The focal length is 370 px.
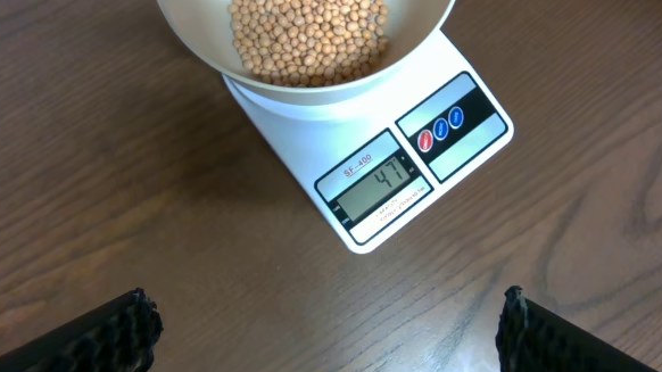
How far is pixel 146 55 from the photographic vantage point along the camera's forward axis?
0.290 meters

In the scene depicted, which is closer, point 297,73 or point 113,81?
point 297,73

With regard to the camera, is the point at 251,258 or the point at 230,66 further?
the point at 251,258

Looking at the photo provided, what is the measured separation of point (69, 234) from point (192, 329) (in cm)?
11.3

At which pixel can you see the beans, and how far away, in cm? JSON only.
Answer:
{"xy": [307, 33], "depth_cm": 24.2}

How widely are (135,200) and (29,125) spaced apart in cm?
10.4

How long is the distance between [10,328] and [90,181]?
0.112 m

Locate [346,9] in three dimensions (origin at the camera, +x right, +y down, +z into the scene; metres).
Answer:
(0.010, -0.118, 0.246)

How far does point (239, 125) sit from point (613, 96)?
29.5 cm

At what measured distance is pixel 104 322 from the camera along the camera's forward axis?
0.254 ft

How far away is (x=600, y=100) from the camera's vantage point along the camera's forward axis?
0.289 meters

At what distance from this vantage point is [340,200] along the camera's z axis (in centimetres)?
25.4

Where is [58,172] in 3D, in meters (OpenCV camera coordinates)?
(-0.203, -0.010, 0.272)

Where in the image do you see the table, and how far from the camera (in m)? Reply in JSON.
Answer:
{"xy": [102, 211], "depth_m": 0.268}

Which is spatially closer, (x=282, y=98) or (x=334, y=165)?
(x=282, y=98)

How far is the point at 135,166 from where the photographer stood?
0.274 m

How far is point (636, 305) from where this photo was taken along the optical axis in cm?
26.3

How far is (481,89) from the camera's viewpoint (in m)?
0.270

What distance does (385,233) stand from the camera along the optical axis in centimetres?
25.6
